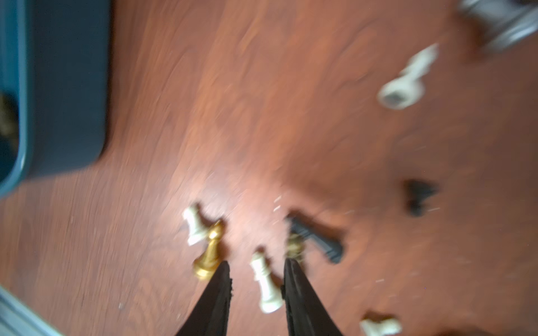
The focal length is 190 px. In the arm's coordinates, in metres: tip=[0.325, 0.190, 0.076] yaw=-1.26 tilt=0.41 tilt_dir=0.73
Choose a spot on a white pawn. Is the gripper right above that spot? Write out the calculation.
White pawn: pixel (271, 301)
Going straight down, the gripper lands at: (275, 222)
Error right in the picture ≈ -0.001 m
Error up in the picture ≈ -0.058 m
Picture right, in the arm's axes = (cos(yaw), sin(yaw)) = (cos(-1.26), sin(-1.26)) = (0.306, -0.952)
Picture up, in the arm's axes = (-sin(yaw), cos(yaw)) = (0.952, 0.306)
Move = error right · picture right + error up · picture up = -0.001 · (0.306, -0.952) + (-0.058) · (0.952, 0.306) = (-0.056, -0.017) m
Target = tip + move = (0.325, 0.190) + (-0.056, -0.017) = (0.269, 0.173) m
Distance to move = √((-0.056)² + (-0.017)²) = 0.059 m
Lined up (within 0.02 m)? 0.059 ≥ 0.02, so no
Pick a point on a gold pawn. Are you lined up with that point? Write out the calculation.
Gold pawn: pixel (206, 264)
Going straight down, the gripper lands at: (275, 222)
Error right in the picture ≈ -0.057 m
Error up in the picture ≈ -0.033 m
Picture right, in the arm's axes = (cos(yaw), sin(yaw)) = (cos(-1.26), sin(-1.26)) = (0.306, -0.952)
Picture up, in the arm's axes = (-sin(yaw), cos(yaw)) = (0.952, 0.306)
Move = error right · picture right + error up · picture up = -0.057 · (0.306, -0.952) + (-0.033) · (0.952, 0.306) = (-0.049, 0.044) m
Target = tip + move = (0.325, 0.190) + (-0.049, 0.044) = (0.276, 0.234) m
Distance to move = √((-0.049)² + 0.044²) = 0.066 m
Lined up (within 0.02 m)? 0.066 ≥ 0.02, so no
